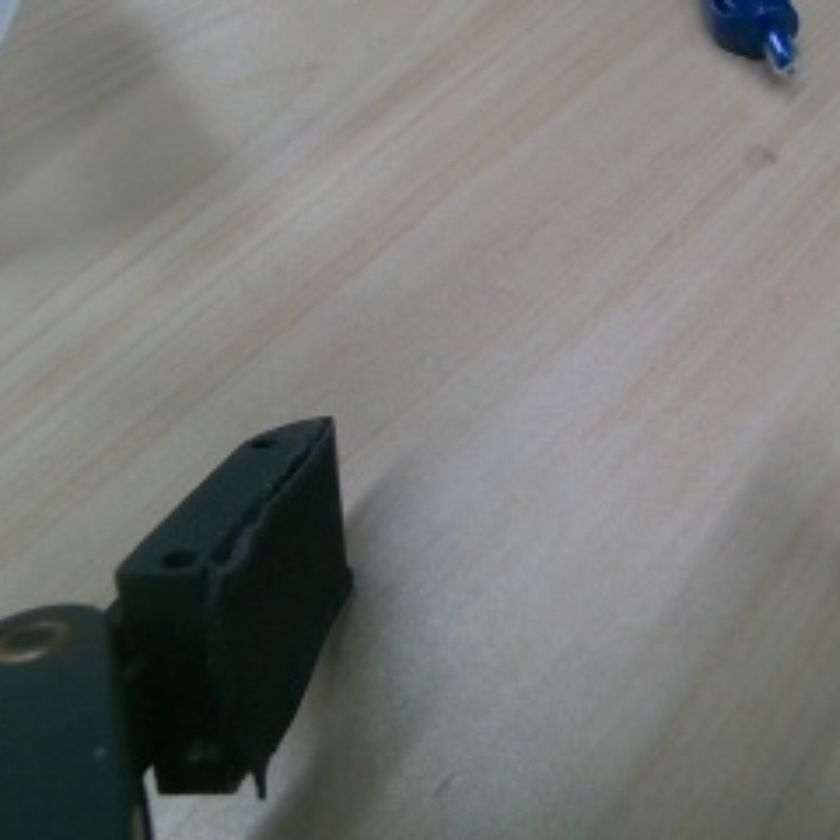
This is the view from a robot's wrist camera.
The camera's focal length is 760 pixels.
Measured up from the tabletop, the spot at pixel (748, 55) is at 0 cm.
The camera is 10 cm above the tabletop.
